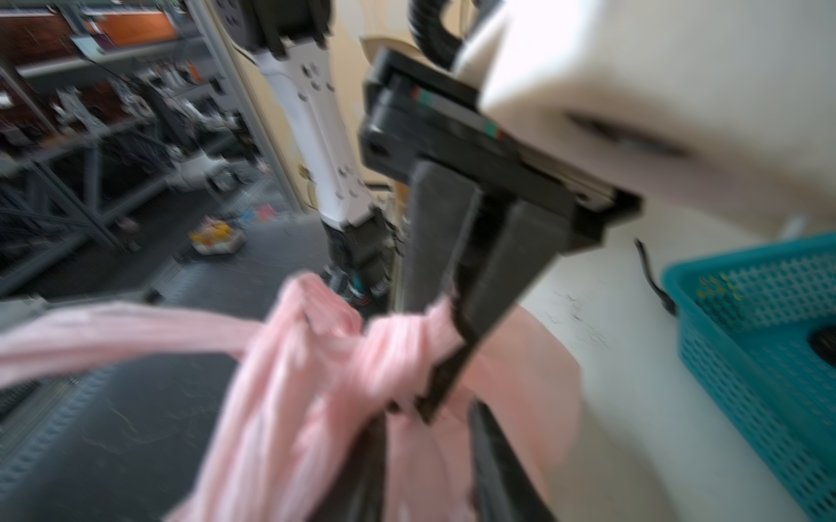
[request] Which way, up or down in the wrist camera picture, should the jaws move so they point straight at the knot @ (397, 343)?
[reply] up
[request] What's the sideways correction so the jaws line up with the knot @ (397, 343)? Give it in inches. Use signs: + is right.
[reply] -0.3
